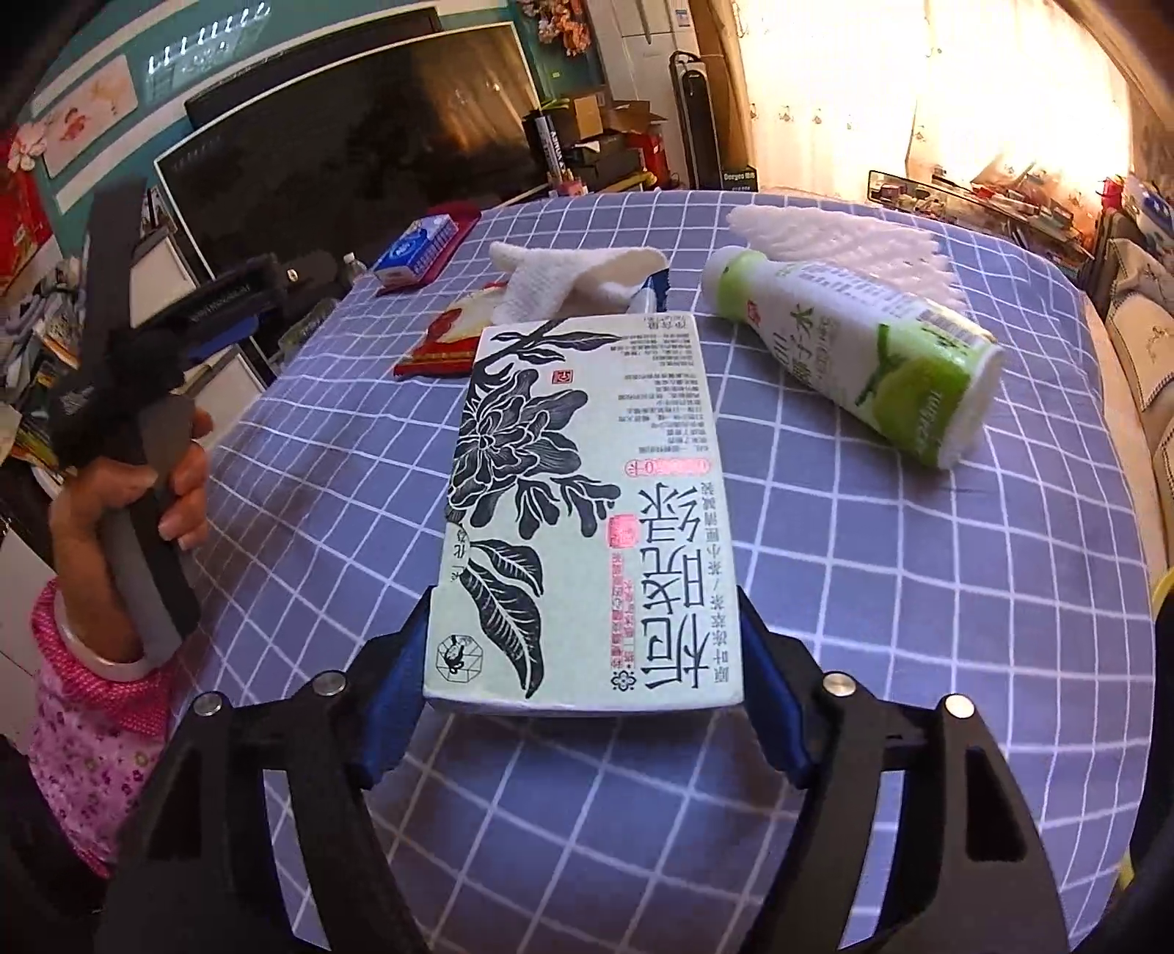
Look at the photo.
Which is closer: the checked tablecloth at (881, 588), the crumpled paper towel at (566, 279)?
Going with the checked tablecloth.
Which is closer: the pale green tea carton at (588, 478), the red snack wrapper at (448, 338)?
Going with the pale green tea carton.
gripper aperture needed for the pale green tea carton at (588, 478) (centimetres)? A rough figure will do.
It's about 7 centimetres across.
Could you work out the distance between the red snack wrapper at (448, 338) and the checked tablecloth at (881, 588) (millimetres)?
Straight line: 239 millimetres.
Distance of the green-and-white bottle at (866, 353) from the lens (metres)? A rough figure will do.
About 0.13 metres.
